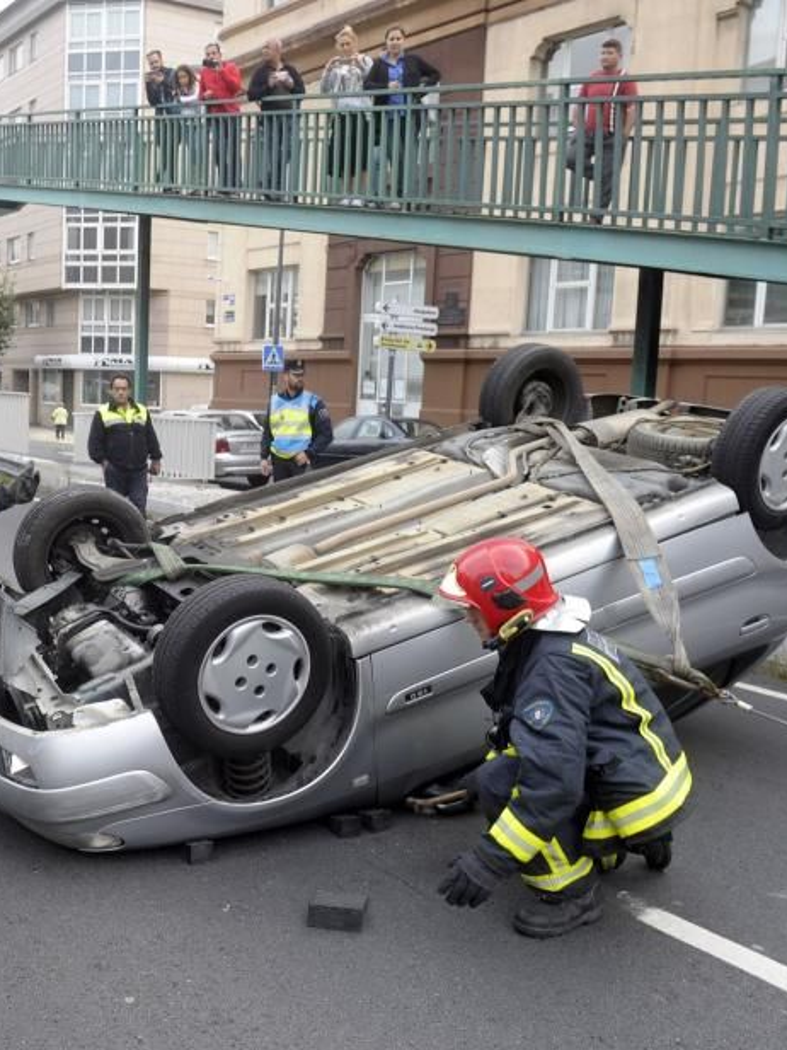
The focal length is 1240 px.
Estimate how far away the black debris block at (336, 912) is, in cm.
381.4
